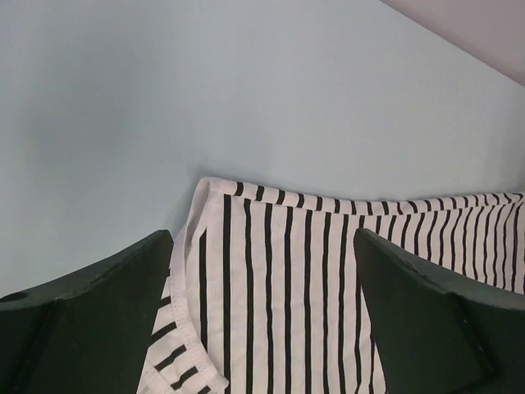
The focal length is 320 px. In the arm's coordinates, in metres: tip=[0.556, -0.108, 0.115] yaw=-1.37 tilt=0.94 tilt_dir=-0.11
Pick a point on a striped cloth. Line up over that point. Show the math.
Striped cloth: at (263, 309)
Going straight down, the gripper lands at: (210, 218)
Gap right in the picture ≈ 0.045 m
Gap up in the picture ≈ -0.079 m
Picture right, in the arm's axes = (cos(yaw), sin(yaw)) = (cos(-1.37), sin(-1.37)) = (0.199, -0.980)
Picture up, in the arm's axes = (-sin(yaw), cos(yaw)) = (0.980, 0.199)
Move = gap right × picture right + gap up × picture up = 0.045 × (0.199, -0.980) + (-0.079) × (0.980, 0.199) = (-0.068, -0.060) m
New position = tip + move = (0.556, -0.108) + (-0.068, -0.060) = (0.488, -0.168) m
Distance to move = √((-0.068)² + (-0.060)²) = 0.091 m
Lined up before moving (within 0.02 m)? 0.091 ≥ 0.02, so no
